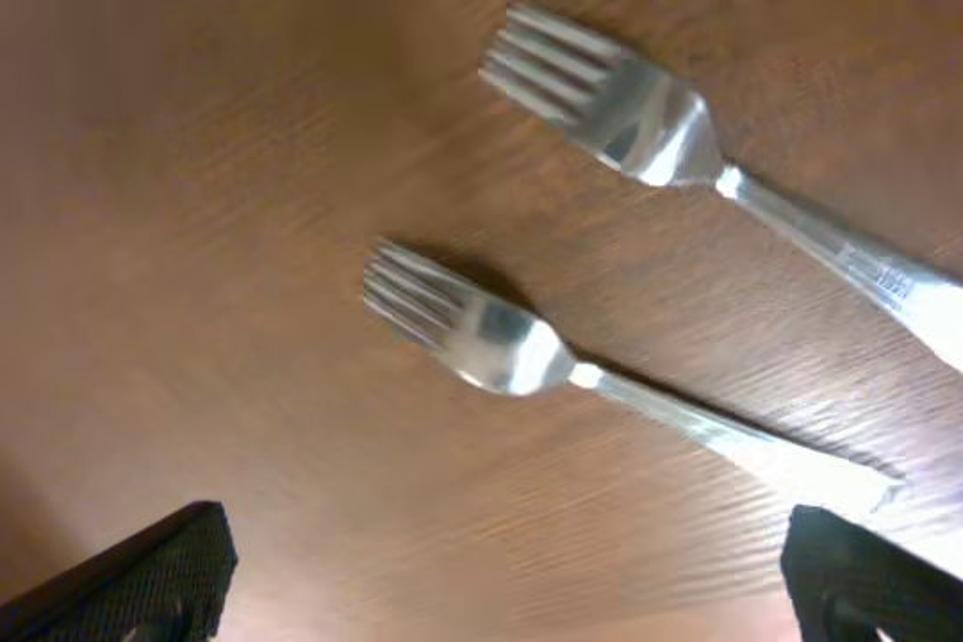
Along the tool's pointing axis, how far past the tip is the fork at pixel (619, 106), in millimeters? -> 89
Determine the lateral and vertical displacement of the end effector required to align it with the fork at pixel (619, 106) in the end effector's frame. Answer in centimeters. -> 3.0 to the right, then 5.9 up
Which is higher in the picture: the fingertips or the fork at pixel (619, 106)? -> the fork at pixel (619, 106)
